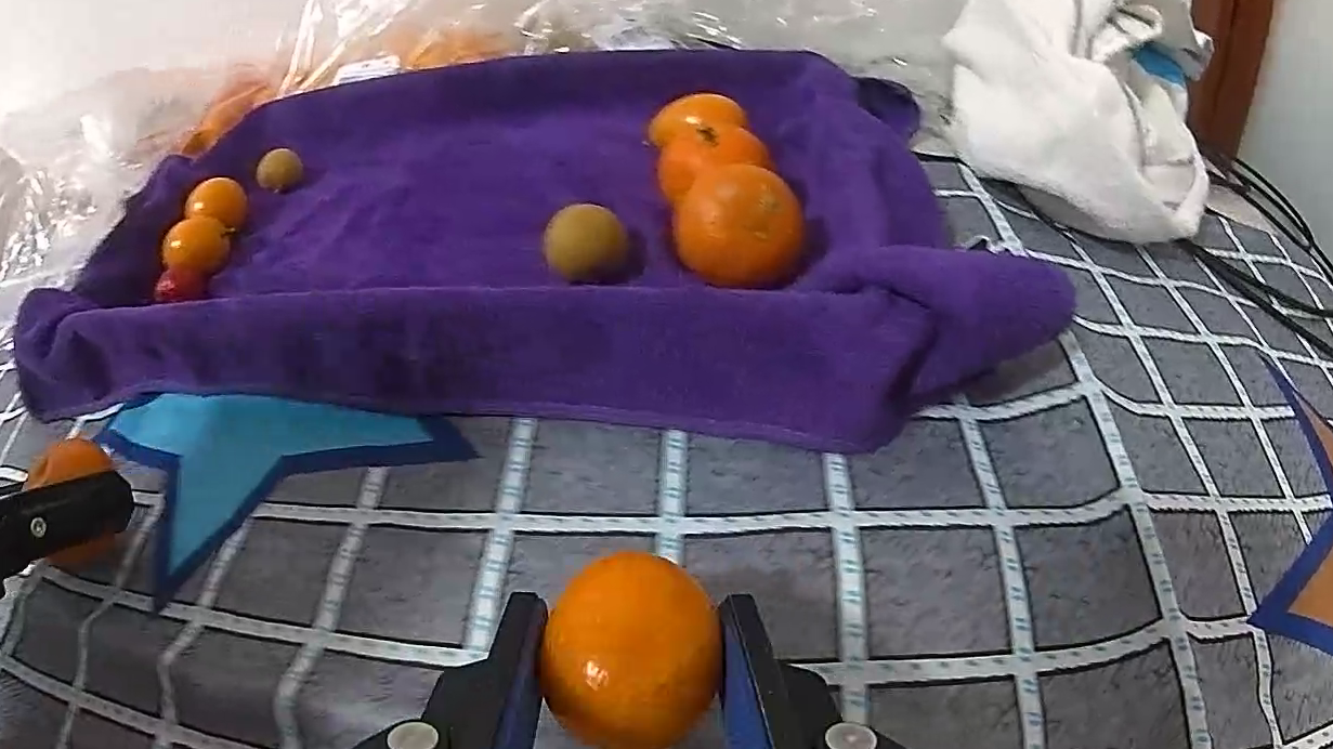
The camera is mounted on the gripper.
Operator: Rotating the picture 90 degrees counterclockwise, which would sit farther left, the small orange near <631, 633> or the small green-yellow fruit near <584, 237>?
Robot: the small green-yellow fruit
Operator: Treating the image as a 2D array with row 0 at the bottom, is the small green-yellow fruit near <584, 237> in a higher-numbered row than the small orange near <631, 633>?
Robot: yes
